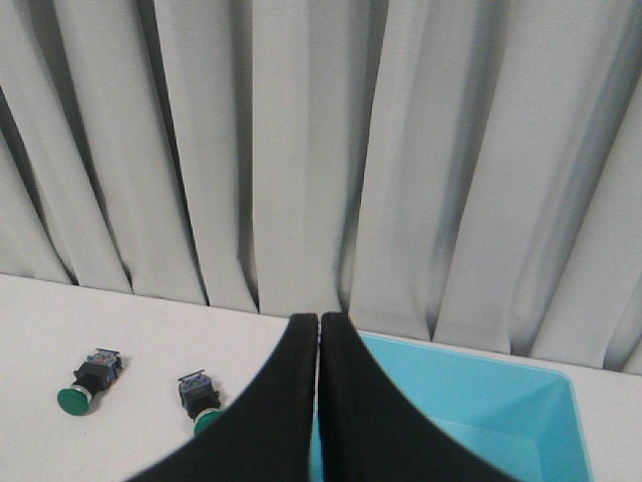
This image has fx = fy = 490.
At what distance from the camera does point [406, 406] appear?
7.6 centimetres

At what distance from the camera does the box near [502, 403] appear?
52.7 centimetres

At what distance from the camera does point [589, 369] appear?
63.1 centimetres

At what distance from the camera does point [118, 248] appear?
71.2 centimetres

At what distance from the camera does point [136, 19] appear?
49.8 centimetres

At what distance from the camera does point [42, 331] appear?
68.5 centimetres

